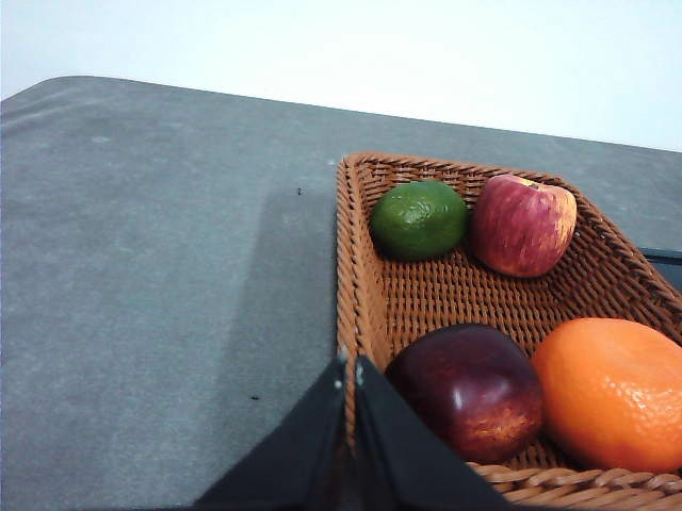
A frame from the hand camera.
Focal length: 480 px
Give the depth of the orange at pixel (613,393) relative to the camera.
Options: 10 cm | 20 cm
Answer: 20 cm
Distance of point (399,311) from camera < 60 cm?
Options: Yes | No
Answer: Yes
Find which of point (588,274) and the dark red fruit at pixel (469,391) lies farther from the camera.
Options: the dark red fruit at pixel (469,391) | point (588,274)
Answer: point (588,274)
How far into the scene is the basket at pixel (426,299), counting from the camera?
Options: 198 cm | 109 cm | 60 cm | 33 cm
Answer: 33 cm
Distance, the apple at pixel (522,224) to the basket at pixel (426,299)?
Options: 4 cm | 6 cm | 8 cm | 12 cm
Answer: 8 cm
Which of the two, the apple at pixel (522,224) or point (134,358), is further from the camera?
Options: point (134,358) | the apple at pixel (522,224)
Answer: the apple at pixel (522,224)
How far is point (201,410) from me, looking through this camera?
Options: 25 cm | 16 cm
Answer: 25 cm
Ranking point (130,491) and point (312,27) by distance from the camera, which comes out farther?
Options: point (312,27) | point (130,491)
Answer: point (312,27)
